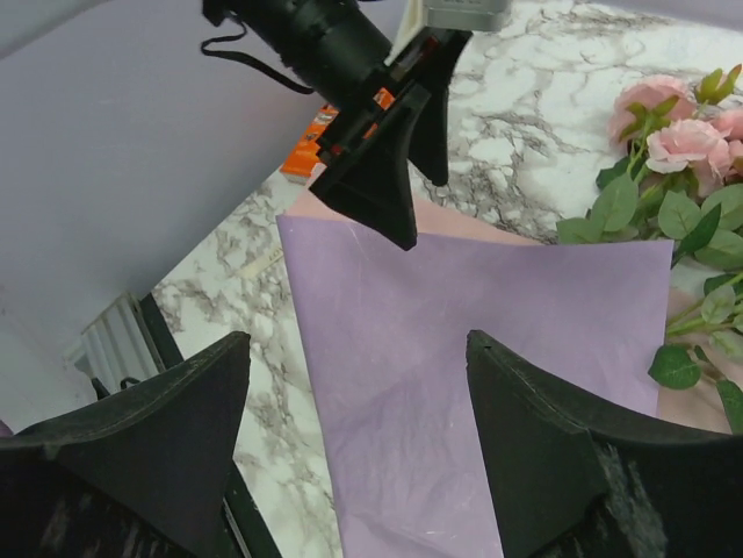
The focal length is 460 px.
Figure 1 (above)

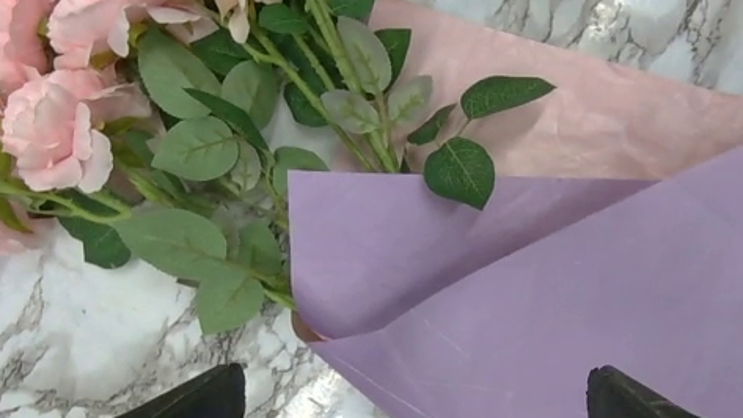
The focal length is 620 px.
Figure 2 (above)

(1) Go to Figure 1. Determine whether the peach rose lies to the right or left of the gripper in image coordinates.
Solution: right
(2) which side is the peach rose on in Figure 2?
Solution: left
